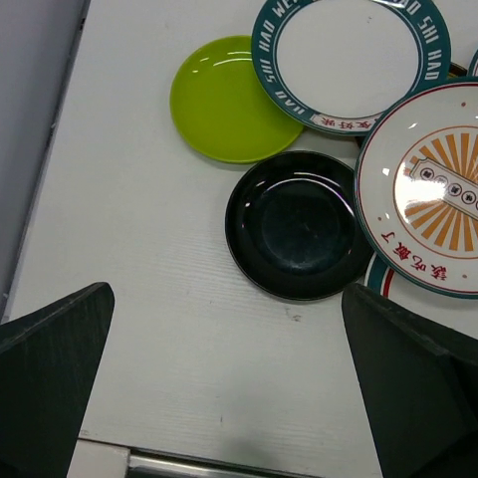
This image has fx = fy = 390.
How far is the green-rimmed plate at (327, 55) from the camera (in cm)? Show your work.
Real span ≈ 19.0 cm
Opposite edges: (255, 67), (448, 67)
Span in the image = 448 - 255 = 193 px
Distance from the camera = focal length × real span / span in the image = 390 × 19.0 / 193 = 38.4 cm
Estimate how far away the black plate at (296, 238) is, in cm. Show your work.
Real span ≈ 14.7 cm
Opposite edges: (278, 154), (312, 299)
Span in the image = √((312 - 278)² + (299 - 154)²) = 149 px
Distance from the camera = focal length × real span / span in the image = 390 × 14.7 / 149 = 38.5 cm
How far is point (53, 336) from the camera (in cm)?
10.3
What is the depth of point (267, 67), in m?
0.394
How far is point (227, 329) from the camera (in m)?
0.380
